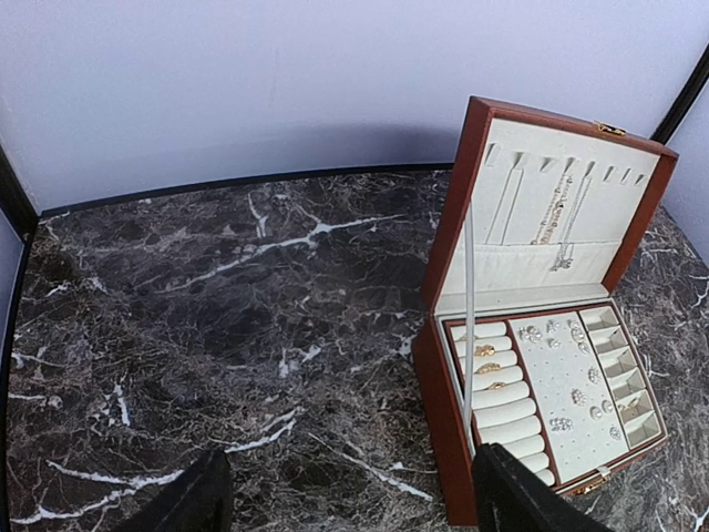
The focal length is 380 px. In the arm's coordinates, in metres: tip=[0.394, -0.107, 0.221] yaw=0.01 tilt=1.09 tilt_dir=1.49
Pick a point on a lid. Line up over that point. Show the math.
Lid: pixel (565, 188)
Going straight down, the gripper lands at: (306, 503)
Offset right in the image ≈ 0.187 m
Offset up in the image ≈ 0.202 m
Image right, in the arm's axes = (cos(yaw), sin(yaw)) = (cos(0.01), sin(0.01)) = (1.000, 0.010)
Image up, in the arm's axes = (-sin(yaw), cos(yaw)) = (-0.010, 1.000)
Move = offset right · image right + offset up · image up = 0.187 · (1.000, 0.010) + 0.202 · (-0.010, 1.000) = (0.185, 0.204) m
Goal = tip + move = (0.394, -0.107) + (0.185, 0.204) = (0.579, 0.097) m
Length of the move = √(0.185² + 0.204²) = 0.275 m
Lined up already (within 0.02 m)? 0.275 ≥ 0.02, so no
